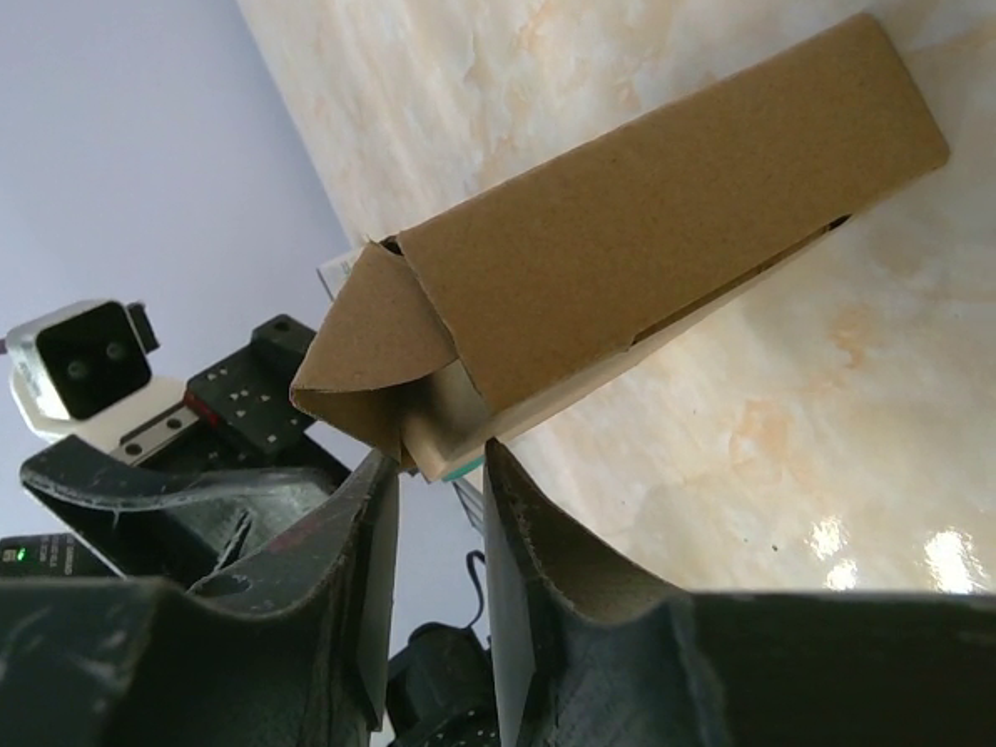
fingertip-to-box at x=473, y=326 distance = 64 millimeters
